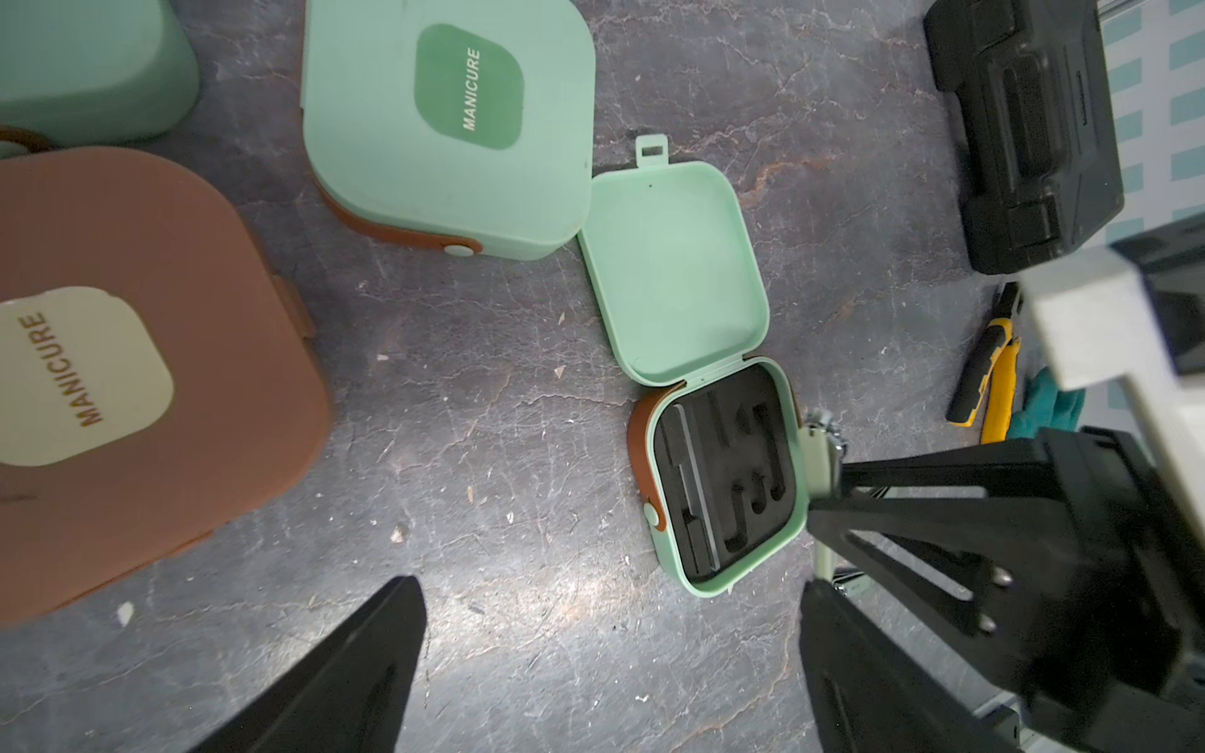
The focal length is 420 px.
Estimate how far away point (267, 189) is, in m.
0.156
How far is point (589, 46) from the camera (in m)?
0.189
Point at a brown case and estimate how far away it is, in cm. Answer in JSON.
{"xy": [110, 221], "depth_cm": 11.7}
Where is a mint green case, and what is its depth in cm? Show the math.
Pixel: (667, 249)
Edge pixels: (635, 143), (750, 570)
Span in the image = √((750 − 635)² + (570 − 143)²) = 442 px
True span ≈ 23.1 cm
Depth = focal length × true span ÷ span in the image = 420 × 23.1 ÷ 442 = 22.0 cm
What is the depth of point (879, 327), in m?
0.331
